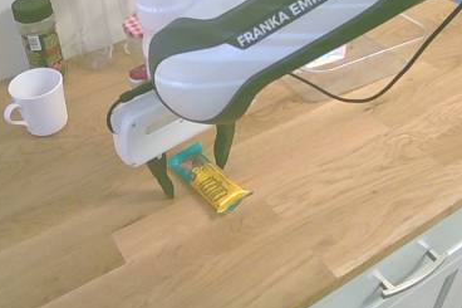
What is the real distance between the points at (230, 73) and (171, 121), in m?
0.218
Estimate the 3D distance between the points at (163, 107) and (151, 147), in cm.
5.5
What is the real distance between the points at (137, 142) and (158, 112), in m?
0.043
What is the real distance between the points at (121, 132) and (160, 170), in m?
0.094
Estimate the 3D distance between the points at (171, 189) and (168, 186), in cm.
0.8
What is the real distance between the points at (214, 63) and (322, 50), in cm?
8.2
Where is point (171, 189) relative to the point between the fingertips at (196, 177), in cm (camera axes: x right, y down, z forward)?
-3.4, 0.9, -3.7
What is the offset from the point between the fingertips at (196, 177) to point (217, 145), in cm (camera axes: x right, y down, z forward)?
2.9, -4.7, -0.9
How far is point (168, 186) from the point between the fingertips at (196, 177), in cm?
5.7
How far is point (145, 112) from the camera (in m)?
0.552
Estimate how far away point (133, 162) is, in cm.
58.0
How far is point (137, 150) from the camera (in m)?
0.573
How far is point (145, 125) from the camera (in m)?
0.560
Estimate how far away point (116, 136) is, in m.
0.575
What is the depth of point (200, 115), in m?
0.409
